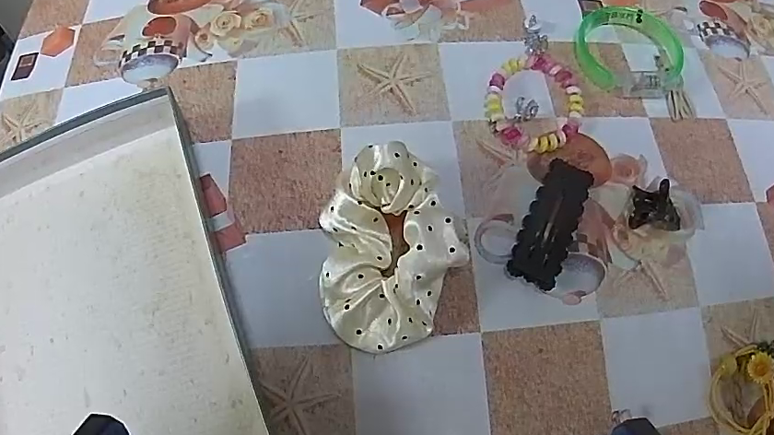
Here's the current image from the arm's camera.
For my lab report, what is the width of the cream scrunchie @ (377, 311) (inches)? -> Approx. 2.7 inches.
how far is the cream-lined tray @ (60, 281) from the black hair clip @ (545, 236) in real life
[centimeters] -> Approx. 27.5 centimeters.
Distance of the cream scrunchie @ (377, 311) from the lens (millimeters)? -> Approx. 281 millimeters.
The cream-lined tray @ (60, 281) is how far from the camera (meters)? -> Approx. 0.296 meters.
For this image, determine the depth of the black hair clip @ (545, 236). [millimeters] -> Approx. 294 millimeters.
